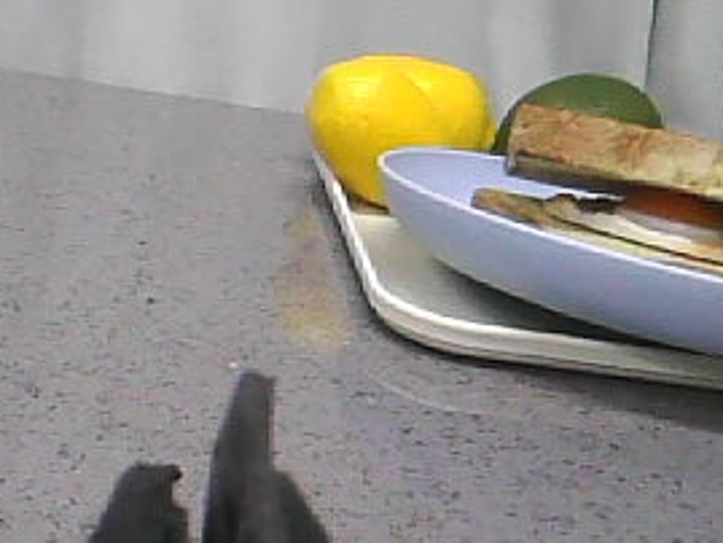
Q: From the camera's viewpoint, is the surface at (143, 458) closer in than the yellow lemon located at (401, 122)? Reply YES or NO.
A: YES.
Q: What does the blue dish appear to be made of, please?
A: It appears to be made of smooth, hard plastic.
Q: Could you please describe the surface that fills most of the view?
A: It is a grey, speckled countertop or tabletop.
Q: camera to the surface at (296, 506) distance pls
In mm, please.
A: 111
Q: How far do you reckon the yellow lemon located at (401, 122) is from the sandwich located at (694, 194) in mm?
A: 152
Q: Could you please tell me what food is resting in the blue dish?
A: A sandwich
